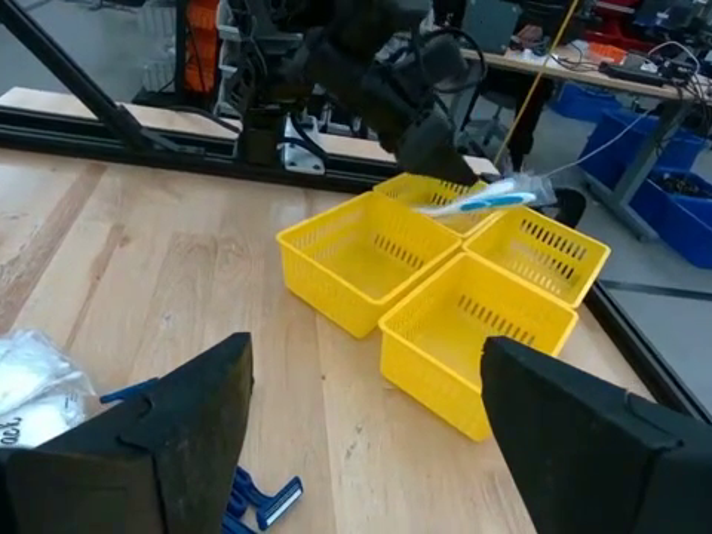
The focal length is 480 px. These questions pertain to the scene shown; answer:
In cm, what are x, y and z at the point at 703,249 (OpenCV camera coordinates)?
(174.9, -8.6, 254.5)

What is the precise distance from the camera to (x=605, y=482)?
0.067m

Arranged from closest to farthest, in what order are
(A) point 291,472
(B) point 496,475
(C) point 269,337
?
(A) point 291,472 → (B) point 496,475 → (C) point 269,337

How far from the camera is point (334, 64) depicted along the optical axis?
1.423 ft

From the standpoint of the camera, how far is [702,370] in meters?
1.986

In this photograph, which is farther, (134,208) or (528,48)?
(528,48)

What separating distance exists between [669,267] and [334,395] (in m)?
2.772

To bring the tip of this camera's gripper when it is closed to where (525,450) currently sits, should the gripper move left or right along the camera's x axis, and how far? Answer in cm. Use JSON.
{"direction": "right", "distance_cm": 2.9}

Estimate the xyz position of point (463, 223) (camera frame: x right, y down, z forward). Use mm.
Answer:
(122, -50, 562)

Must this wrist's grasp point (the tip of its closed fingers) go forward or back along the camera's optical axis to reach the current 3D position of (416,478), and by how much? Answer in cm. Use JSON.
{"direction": "forward", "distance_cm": 21.3}

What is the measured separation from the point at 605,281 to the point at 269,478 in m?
2.404

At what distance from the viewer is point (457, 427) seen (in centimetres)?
36.2

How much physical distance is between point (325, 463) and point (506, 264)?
13.81 inches

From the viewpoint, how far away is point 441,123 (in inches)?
16.63

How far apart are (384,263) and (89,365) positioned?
0.981 ft

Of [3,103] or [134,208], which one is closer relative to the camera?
[134,208]

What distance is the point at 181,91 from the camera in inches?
93.84

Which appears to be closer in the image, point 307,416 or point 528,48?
point 307,416

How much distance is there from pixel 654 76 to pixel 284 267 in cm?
242.9

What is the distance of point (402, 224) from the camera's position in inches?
19.61

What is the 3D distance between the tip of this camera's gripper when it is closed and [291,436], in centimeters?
23.8

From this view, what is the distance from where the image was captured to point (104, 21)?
10.813 feet

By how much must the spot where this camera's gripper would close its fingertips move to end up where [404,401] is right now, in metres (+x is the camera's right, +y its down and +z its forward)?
(0.035, 0.084, 0.262)

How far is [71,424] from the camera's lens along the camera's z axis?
0.857 ft

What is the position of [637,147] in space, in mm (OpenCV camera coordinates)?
(1629, -696, 2909)

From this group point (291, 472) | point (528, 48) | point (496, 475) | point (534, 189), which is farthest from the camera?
point (528, 48)

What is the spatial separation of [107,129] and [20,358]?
1.202ft
